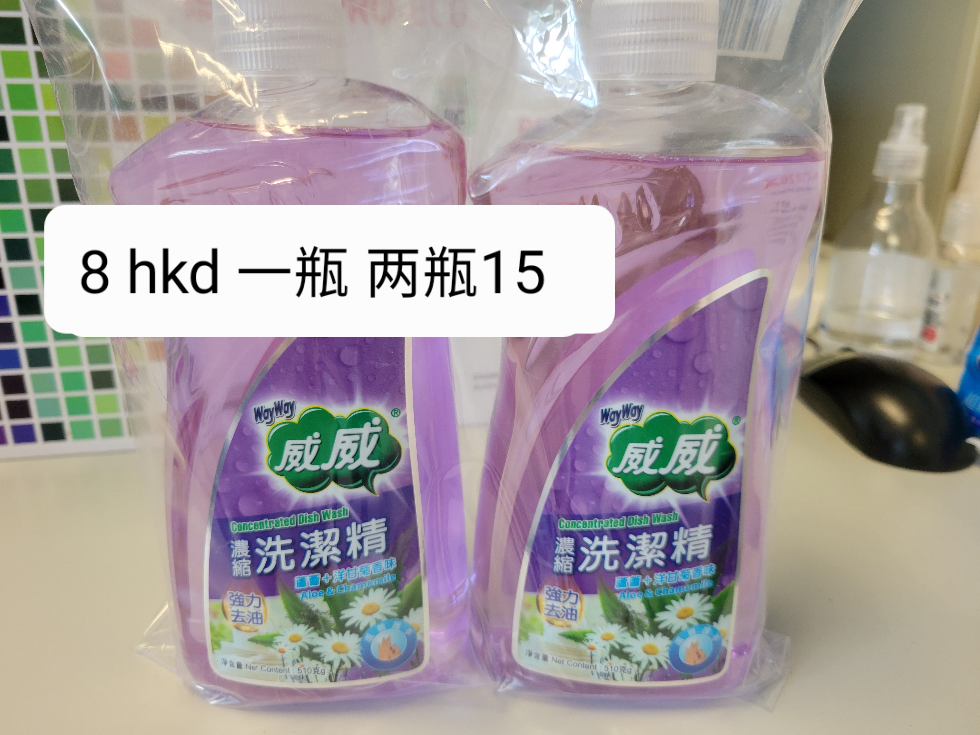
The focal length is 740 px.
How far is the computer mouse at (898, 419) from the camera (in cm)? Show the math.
Edge pixels: (798, 389), (970, 432)
Physical size: about 9.6 cm
Apparent size = sqrt((970 - 798)^2 + (432 - 389)^2) = 177 px
Depth = focal length * physical size / apparent size = 740 * 9.6 / 177 = 40.1 cm
